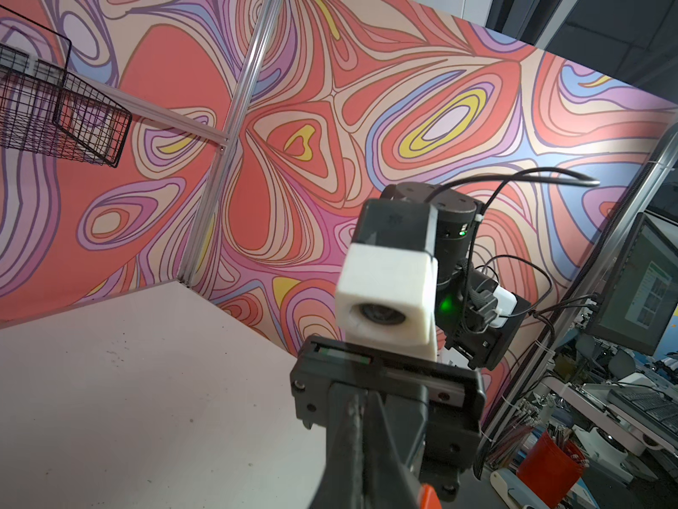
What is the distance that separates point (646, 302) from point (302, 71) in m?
0.98

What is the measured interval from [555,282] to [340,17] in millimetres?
854

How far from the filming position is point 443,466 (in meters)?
0.15

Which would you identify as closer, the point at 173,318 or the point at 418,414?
the point at 418,414

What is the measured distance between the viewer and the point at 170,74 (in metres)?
0.67

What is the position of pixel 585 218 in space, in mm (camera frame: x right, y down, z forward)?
(586, -80, 634)

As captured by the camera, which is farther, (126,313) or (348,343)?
(126,313)

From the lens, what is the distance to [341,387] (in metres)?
0.14

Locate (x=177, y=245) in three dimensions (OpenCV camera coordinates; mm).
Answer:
(-505, -27, 934)

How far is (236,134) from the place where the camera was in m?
0.89

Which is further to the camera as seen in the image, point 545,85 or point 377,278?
point 545,85

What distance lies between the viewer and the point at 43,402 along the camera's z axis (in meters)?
0.50

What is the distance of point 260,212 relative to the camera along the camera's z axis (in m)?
0.90

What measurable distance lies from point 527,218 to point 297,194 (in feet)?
2.03

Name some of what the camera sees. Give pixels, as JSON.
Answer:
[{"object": "red segment", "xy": [430, 497]}]

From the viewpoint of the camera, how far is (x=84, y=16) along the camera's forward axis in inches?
20.20

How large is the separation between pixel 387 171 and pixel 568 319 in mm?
561

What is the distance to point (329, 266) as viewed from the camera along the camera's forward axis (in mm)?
843
